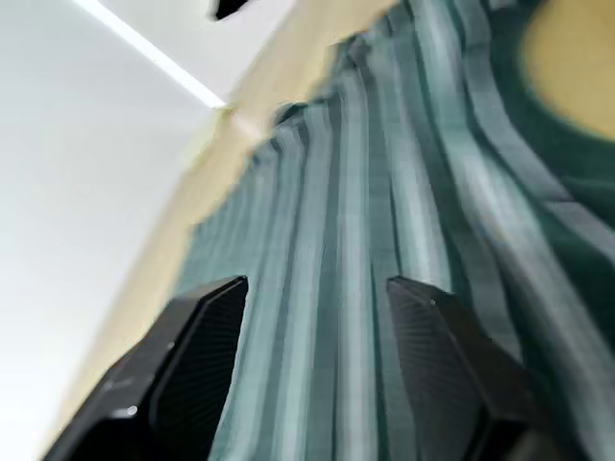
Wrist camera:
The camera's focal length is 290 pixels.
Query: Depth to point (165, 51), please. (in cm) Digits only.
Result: 81.6
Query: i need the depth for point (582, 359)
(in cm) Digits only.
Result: 8.8
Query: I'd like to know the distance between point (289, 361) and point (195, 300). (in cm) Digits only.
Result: 12.6
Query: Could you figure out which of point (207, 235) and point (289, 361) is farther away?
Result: point (207, 235)
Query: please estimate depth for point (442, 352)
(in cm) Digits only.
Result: 6.3
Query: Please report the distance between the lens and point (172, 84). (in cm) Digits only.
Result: 85.9
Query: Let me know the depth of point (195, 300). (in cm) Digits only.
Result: 7.3
